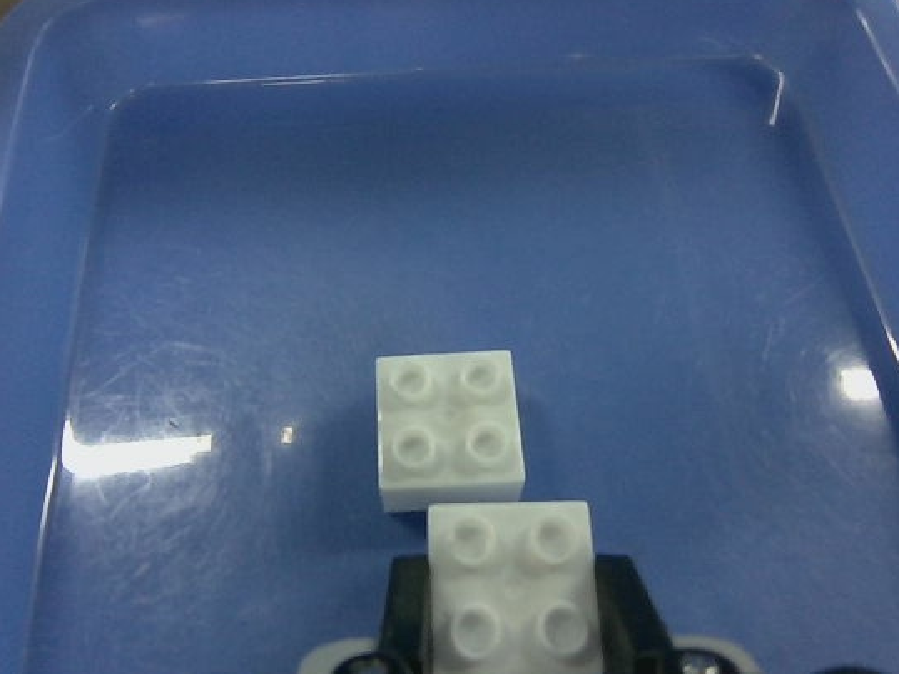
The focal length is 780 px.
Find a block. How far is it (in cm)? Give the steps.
Location: (448, 437)
Edge pixels: (377, 435), (519, 426)
Size in pixels = sqrt((519 - 377)^2 + (435 - 426)^2) = 142 px
True size: about 3.2 cm
Distance from the camera = focal length * true size / size in pixels = 780 * 3.2 / 142 = 17.6 cm
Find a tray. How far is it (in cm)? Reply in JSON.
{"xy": [669, 169], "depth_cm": 23.7}
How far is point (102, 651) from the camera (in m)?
0.169
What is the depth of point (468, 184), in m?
0.233
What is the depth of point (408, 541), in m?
0.182
